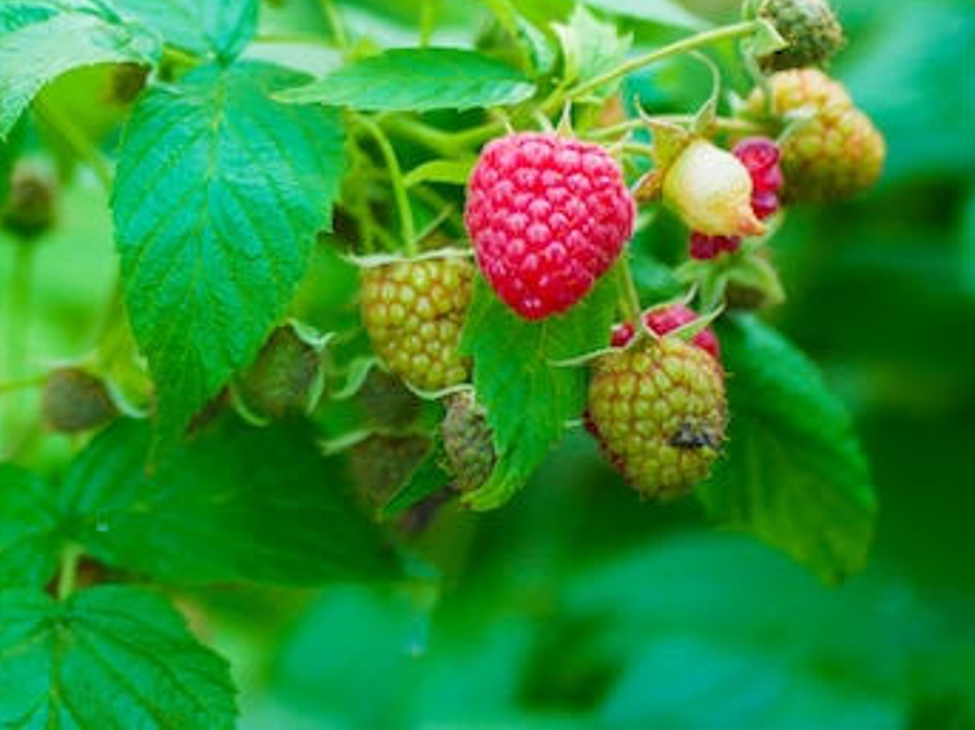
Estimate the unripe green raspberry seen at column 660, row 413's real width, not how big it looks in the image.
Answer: To grasp the unripe green raspberry seen at column 660, row 413, the gripper must open about 1.5 centimeters.
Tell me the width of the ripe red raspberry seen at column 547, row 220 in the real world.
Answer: The physical width of the ripe red raspberry seen at column 547, row 220 comes out to 1.9 centimeters.
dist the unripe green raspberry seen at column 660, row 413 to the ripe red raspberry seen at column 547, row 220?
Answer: The straight-line distance between the unripe green raspberry seen at column 660, row 413 and the ripe red raspberry seen at column 547, row 220 is 2.7 centimeters.
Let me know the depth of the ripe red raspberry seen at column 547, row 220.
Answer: The camera sees the ripe red raspberry seen at column 547, row 220 at a depth of 29.2 centimeters.
